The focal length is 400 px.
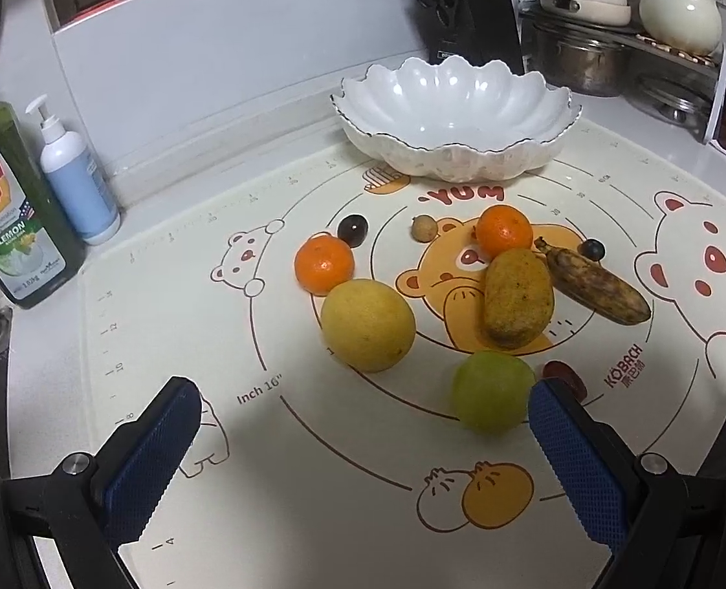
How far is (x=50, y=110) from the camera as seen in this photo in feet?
1.049

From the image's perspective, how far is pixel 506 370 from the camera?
0.201 m

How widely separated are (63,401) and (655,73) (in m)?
1.016

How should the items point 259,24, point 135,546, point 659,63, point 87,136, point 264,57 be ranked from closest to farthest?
point 135,546 → point 87,136 → point 259,24 → point 264,57 → point 659,63

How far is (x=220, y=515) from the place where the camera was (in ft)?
0.652

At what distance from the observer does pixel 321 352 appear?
273mm

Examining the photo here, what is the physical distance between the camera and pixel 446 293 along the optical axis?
296 mm

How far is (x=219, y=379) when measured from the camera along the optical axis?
265 mm

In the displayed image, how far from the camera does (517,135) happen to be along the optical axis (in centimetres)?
44.1

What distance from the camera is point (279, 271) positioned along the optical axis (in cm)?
33.2

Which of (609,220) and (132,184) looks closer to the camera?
(609,220)

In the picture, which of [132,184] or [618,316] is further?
[132,184]

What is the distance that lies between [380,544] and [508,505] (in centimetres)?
7.2

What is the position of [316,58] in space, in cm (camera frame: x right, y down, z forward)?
(-6.6, -33.1, 48.8)

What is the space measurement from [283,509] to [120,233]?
37.2 centimetres

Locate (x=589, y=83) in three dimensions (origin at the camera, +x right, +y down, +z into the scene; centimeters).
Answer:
(39.8, -36.1, 54.0)

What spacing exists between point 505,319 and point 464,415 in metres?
0.070

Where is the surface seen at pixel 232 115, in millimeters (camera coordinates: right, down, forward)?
(-174, -235, 470)

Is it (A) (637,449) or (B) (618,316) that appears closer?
(A) (637,449)

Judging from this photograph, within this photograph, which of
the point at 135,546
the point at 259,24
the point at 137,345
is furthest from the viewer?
the point at 259,24

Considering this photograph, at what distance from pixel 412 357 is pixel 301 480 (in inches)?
4.22

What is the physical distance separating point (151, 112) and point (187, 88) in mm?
56

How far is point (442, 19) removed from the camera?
0.470 metres
